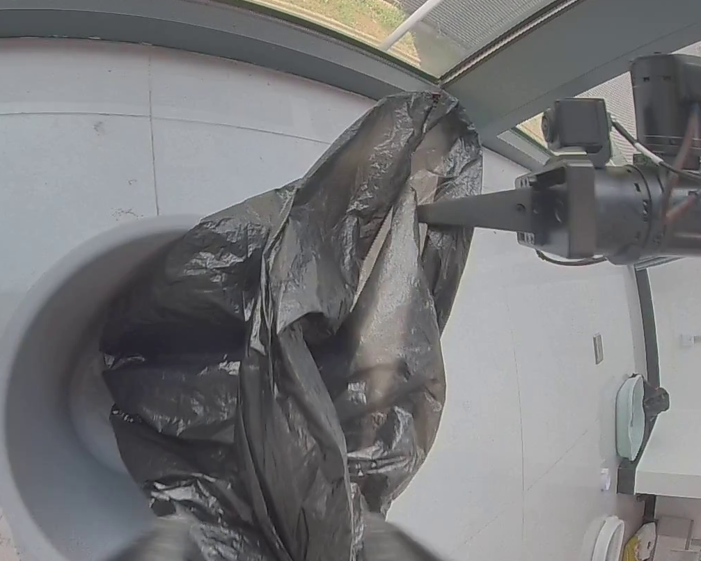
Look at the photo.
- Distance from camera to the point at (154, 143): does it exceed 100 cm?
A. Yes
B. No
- B
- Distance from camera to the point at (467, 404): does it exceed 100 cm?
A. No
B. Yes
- A
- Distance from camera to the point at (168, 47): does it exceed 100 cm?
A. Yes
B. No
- B
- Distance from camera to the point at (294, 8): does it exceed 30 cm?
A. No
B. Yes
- B
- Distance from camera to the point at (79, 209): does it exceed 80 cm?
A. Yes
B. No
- B
